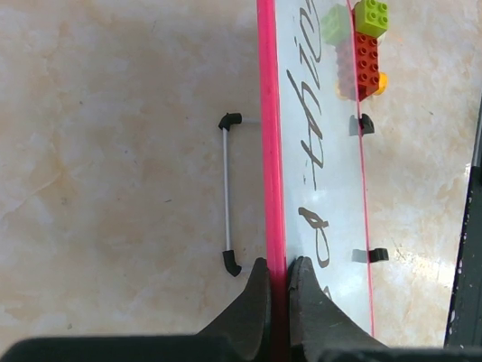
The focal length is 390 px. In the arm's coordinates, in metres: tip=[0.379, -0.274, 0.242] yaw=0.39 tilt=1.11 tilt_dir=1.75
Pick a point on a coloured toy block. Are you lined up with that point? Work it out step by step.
Coloured toy block: at (367, 23)
Going straight down, the gripper lands at: (191, 282)
Offset right in the image ≈ 0.172 m
Offset up in the image ≈ 0.282 m
Image right, in the arm's axes = (cos(yaw), sin(yaw)) = (cos(0.39), sin(0.39)) = (0.925, 0.380)
Image up, in the arm's axes = (-sin(yaw), cos(yaw)) = (-0.380, 0.925)
Move = offset right * image right + offset up * image up = 0.172 * (0.925, 0.380) + 0.282 * (-0.380, 0.925) = (0.052, 0.326) m
New position = tip + move = (0.379, -0.274) + (0.052, 0.326) = (0.431, 0.052) m
Distance to move = sqrt(0.052^2 + 0.326^2) = 0.330 m
Lined up (within 0.02 m)? 0.330 >= 0.02, so no
